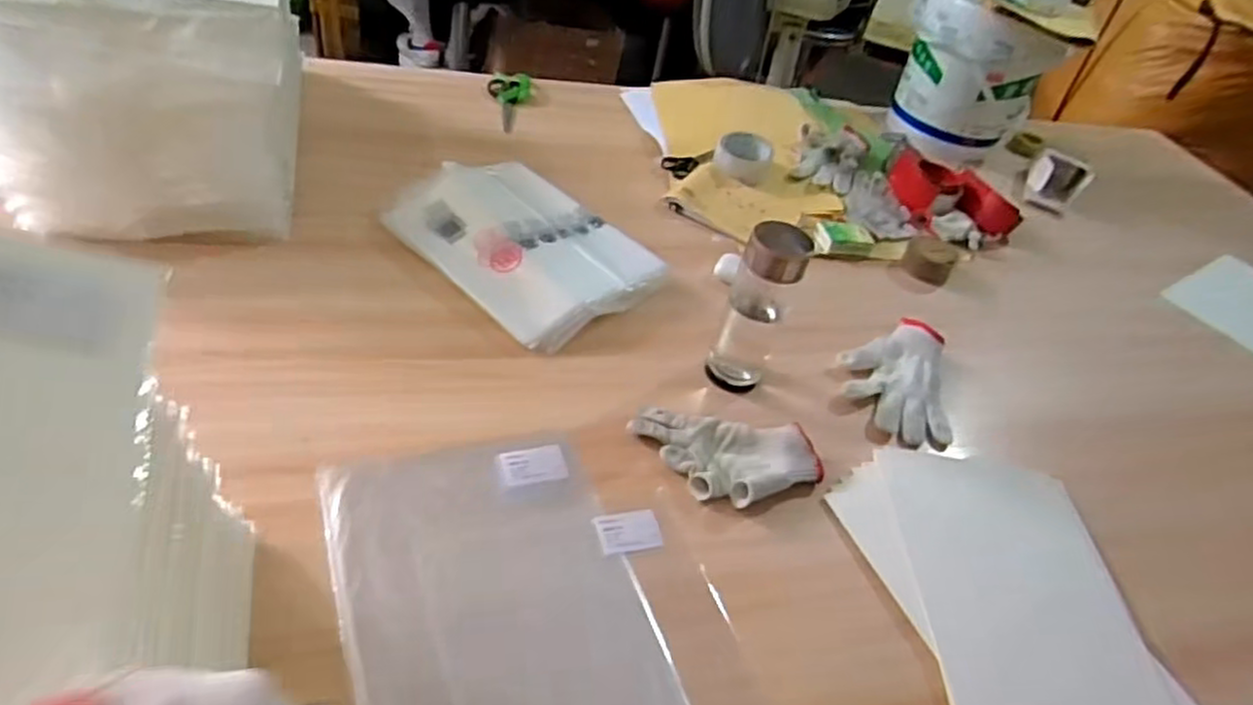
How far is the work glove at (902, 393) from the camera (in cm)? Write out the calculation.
Endpoints: (906, 317), (906, 447)
Actual size: about 14.9 cm
Size in the image = 447 - 317 = 130 px
Focal length: about 730 px
Distance from the camera = focal length * actual size / size in the image = 730 * 14.9 / 130 = 83.7 cm
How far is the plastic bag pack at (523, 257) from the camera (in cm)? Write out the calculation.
Endpoints: (442, 165), (615, 313)
Actual size: about 27.9 cm
Size in the image = sqrt((615 - 442)^2 + (313 - 165)^2) = 228 px
Distance from the camera = focal length * actual size / size in the image = 730 * 27.9 / 228 = 89.3 cm
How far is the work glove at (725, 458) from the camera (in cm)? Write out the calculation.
Endpoints: (633, 434), (818, 455)
Actual size: about 18.2 cm
Size in the image = sqrt((818 - 633)^2 + (455 - 434)^2) = 186 px
Distance from the camera = focal length * actual size / size in the image = 730 * 18.2 / 186 = 71.4 cm
